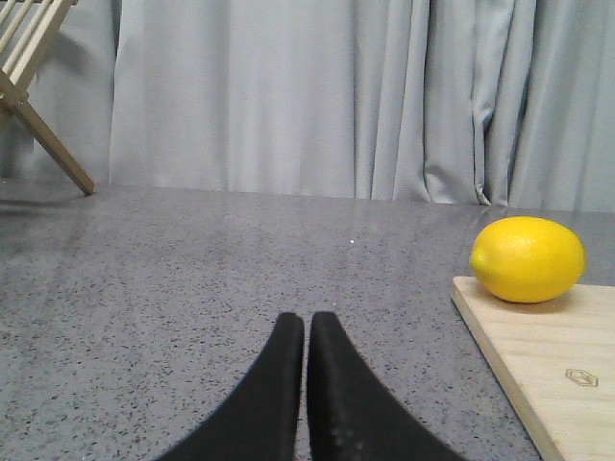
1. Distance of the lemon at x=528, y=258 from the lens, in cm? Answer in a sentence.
From where the picture was taken, the lemon at x=528, y=258 is about 33 centimeters away.
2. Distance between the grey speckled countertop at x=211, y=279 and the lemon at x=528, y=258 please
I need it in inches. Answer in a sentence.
The lemon at x=528, y=258 lies at a distance from the grey speckled countertop at x=211, y=279 of about 10 inches.
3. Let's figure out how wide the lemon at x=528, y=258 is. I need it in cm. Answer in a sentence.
The true width of the lemon at x=528, y=258 is 8 centimeters.
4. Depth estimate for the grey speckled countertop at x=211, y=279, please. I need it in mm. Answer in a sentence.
The range from the camera to the grey speckled countertop at x=211, y=279 is 420 millimeters.
